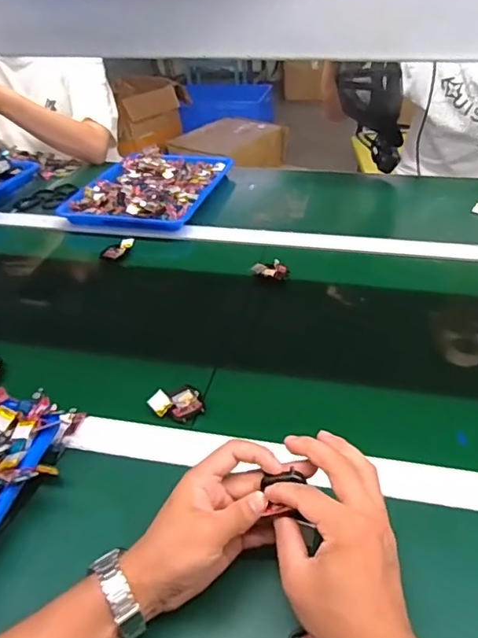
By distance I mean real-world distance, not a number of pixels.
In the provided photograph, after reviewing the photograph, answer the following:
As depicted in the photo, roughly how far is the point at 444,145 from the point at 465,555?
0.865 m

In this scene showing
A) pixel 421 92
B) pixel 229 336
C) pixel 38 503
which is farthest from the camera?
pixel 229 336

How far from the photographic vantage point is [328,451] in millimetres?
394

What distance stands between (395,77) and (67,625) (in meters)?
0.876

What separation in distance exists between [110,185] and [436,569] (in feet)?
2.722

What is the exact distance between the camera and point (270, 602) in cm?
40.5

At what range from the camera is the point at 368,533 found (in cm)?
34.6

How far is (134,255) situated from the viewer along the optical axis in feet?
2.816

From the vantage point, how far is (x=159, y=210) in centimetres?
87.4

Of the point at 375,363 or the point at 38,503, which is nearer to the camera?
the point at 38,503

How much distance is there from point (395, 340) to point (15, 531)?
0.949 m

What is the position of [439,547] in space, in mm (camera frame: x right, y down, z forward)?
(164, 185, 427)

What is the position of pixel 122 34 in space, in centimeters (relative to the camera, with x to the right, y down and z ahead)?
(-7.3, -18.2, 33.0)

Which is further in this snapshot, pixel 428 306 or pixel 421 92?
pixel 428 306

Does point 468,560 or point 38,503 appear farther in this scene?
point 38,503

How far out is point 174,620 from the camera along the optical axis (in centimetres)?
40.6

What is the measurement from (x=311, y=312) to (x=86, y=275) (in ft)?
2.118

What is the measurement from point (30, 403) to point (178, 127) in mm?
2245

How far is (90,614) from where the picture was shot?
0.371m

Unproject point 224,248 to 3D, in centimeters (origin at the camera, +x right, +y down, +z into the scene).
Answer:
(-2.3, -13.0, 95.2)

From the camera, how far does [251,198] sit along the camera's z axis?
1.010 metres

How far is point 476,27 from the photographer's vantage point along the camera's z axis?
28.2cm

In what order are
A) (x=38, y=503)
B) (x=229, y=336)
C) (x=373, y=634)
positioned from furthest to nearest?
(x=229, y=336), (x=38, y=503), (x=373, y=634)
